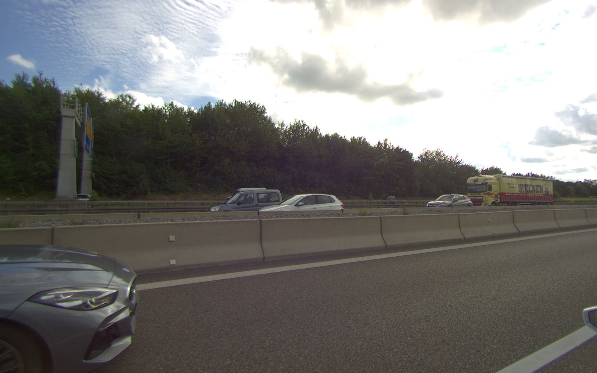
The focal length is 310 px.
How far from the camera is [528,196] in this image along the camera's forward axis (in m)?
38.7

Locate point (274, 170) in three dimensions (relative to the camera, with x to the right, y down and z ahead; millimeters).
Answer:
(-4629, -3141, 53899)

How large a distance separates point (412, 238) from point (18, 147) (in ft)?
172

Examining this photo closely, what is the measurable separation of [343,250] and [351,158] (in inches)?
2130

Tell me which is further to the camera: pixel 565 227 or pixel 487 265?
pixel 565 227

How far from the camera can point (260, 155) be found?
6031 cm

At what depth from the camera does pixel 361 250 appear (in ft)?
23.9

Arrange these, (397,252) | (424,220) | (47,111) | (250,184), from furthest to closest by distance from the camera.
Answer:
(250,184) → (47,111) → (424,220) → (397,252)

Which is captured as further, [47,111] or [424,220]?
[47,111]

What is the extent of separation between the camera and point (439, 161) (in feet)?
249

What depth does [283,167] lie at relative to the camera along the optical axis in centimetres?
5845

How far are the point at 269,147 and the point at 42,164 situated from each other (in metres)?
31.9

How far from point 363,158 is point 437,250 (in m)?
57.5

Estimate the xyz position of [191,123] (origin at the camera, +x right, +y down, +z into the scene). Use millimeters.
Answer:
(-18998, -10876, 53244)

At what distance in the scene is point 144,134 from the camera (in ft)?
146

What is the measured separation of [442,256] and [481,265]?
907mm

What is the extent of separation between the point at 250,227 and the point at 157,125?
42.5 meters

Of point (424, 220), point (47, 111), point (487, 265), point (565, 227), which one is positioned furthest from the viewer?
point (47, 111)

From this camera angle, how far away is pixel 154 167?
43.7 meters

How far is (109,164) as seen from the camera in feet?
135

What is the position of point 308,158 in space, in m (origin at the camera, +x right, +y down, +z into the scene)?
(1.44, -5.42, 57.61)

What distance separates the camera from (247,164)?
178 ft

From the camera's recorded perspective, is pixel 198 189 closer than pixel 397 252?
No
